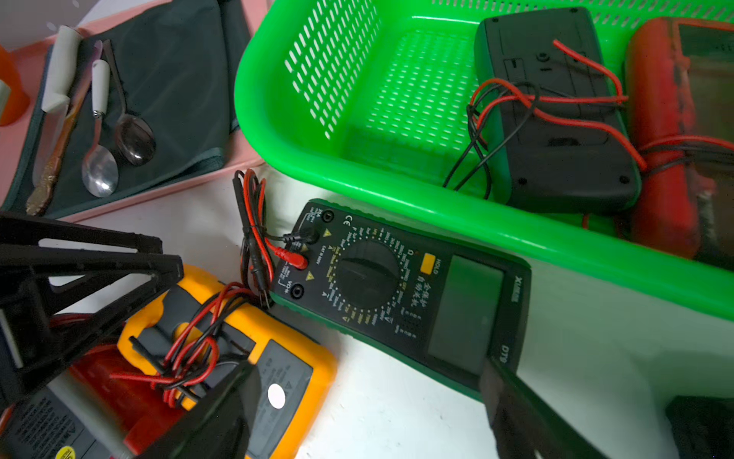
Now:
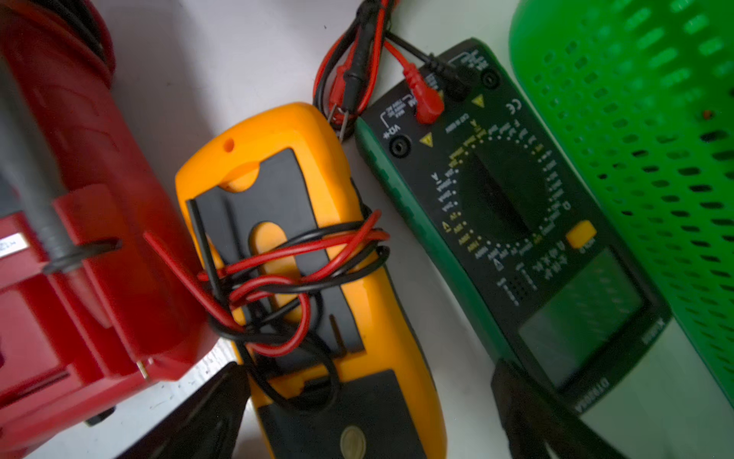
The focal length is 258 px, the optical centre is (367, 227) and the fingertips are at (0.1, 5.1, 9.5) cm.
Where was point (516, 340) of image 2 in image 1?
[429, 360]
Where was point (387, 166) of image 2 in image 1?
[296, 307]
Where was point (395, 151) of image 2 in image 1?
[296, 296]
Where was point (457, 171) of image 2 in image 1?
[335, 281]
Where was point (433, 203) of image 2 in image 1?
[331, 310]
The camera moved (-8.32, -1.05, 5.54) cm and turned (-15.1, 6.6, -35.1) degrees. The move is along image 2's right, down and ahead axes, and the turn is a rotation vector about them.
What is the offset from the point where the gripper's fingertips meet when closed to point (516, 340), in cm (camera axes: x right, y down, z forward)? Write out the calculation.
In image 1: (429, 360)
Lens distortion: small
Without the rotation = (429, 360) rotated by (15.1, -6.6, 35.1) degrees = (336, 287)
Shift in x = 336 − 516 = -180 px
Pixels from centre = 336 − 367 = -31 px
Depth = (focal length × move right − pixels from centre × move ahead) ÷ shift = (258 × (-8.32) − (-31) × 5.54) ÷ (-180) = (-2146.56 − (-171.74)) ÷ (-180) = -1974.82 ÷ (-180) = 11.0 cm
Right of the camera ≈ 6.4 cm
Down from the camera ≈ 4.5 cm
Offset = (right, down, depth) − fingertips = (6.4, 4.5, 11.0) − (0.1, 5.1, 9.5) = (6.3, -0.6, 1.5) cm
Between the fingers? no
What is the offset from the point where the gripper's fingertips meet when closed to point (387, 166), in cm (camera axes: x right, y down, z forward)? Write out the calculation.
In image 1: (296, 307)
Lens distortion: small
Without the rotation = (296, 307) rotated by (15.1, -6.6, 35.1) degrees = (252, 178)
Shift in x = 252 − 387 = -135 px
Pixels from centre = 252 − 367 = -115 px
Depth = (focal length × move right − pixels from centre × move ahead) ÷ shift = (258 × (-8.32) − (-115) × 5.54) ÷ (-135) = (-2146.56 − (-637.1)) ÷ (-135) = -1509.46 ÷ (-135) = 11.2 cm
Right of the camera ≈ 0.9 cm
Down from the camera ≈ -2.5 cm
Offset = (right, down, depth) − fingertips = (0.9, -2.5, 11.2) − (0.1, 5.1, 9.5) = (0.8, -7.6, 1.7) cm
Between the fingers? no
